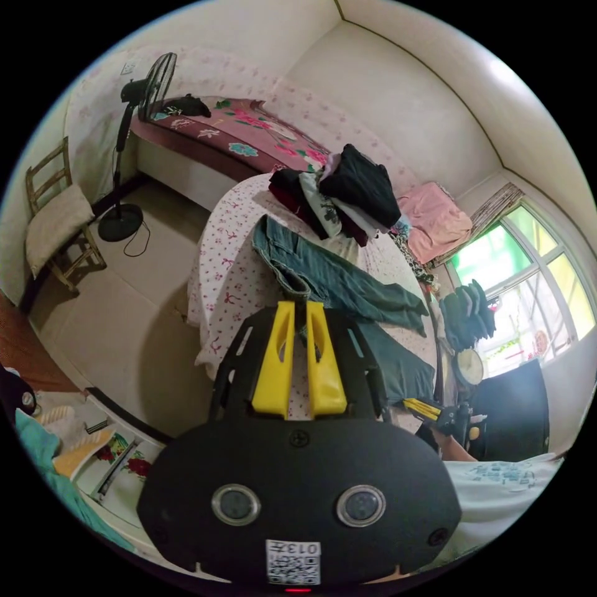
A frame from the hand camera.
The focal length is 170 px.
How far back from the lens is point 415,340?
Its depth is about 78.0 cm.
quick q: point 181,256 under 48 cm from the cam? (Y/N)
N
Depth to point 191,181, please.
I'd estimate 92.4 cm.
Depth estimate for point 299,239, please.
Roughly 52.6 cm from the viewpoint.
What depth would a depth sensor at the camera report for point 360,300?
I'd estimate 54.5 cm.
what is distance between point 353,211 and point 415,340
I get 69.1 cm.
